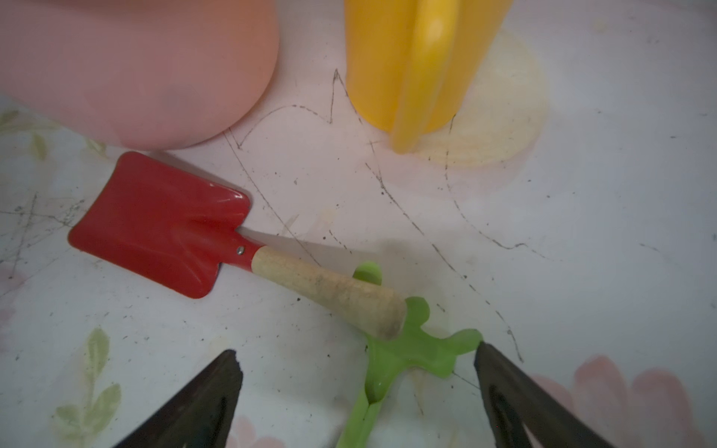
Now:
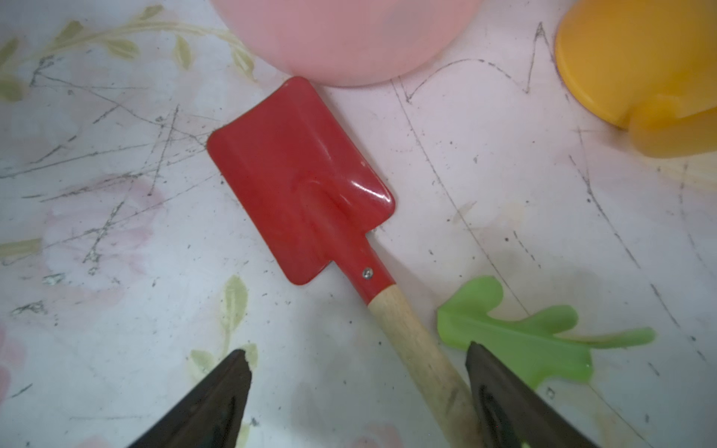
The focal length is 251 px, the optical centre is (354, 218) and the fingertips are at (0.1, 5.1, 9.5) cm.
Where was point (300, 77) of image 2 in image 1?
[131, 151]
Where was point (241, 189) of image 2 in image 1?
[105, 250]
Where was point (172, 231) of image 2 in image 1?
[35, 305]
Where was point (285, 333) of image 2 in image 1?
[145, 365]
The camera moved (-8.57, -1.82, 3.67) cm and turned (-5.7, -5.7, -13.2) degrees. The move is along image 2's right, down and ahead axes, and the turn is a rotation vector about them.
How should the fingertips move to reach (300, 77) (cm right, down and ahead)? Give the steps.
In image 1: (131, 151)
Lens distortion: small
Corrected for the turn = (131, 151) rotated by (5.7, 5.7, 13.2) degrees = (187, 85)
Parallax in x = 187 - 300 = -113 px
Pixels from centre = 187 - 354 = -167 px
Depth = (focal length · move right - pixels from centre · move ahead) / parallax = (251 · (-8.57) - (-167) · 3.67) / (-113) = (-2151.07 - (-612.89)) / (-113) = -1538.18 / (-113) = 13.6 cm
Right of the camera ≈ -2.9 cm
Down from the camera ≈ -7.2 cm
From the fingertips = (right, down, depth) - fingertips = (-2.9, -7.2, 13.6) - (0.1, 5.1, 9.5) = (-3.0, -12.3, 4.1) cm
Between the fingers? no
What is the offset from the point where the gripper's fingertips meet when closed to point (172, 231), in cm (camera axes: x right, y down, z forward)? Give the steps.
In image 1: (35, 305)
Lens distortion: small
Corrected for the turn = (35, 305) rotated by (5.7, 5.7, 13.2) degrees = (90, 208)
Parallax in x = 90 - 172 = -82 px
Pixels from centre = 90 - 354 = -264 px
Depth = (focal length · move right - pixels from centre · move ahead) / parallax = (251 · (-8.57) - (-264) · 3.67) / (-82) = (-2151.07 - (-968.88)) / (-82) = -1182.19 / (-82) = 14.4 cm
Right of the camera = (x - centre x) · depth / focal length = (172 - 354) · 14.4 / 251 = -10.4 cm
Down from the camera = (y - centre y) · depth / focal length = (231 - 218) · 14.4 / 251 = 0.7 cm
From the fingertips = (right, down, depth) - fingertips = (-10.4, 0.7, 14.4) - (0.1, 5.1, 9.5) = (-10.5, -4.4, 4.9) cm
Between the fingers? no
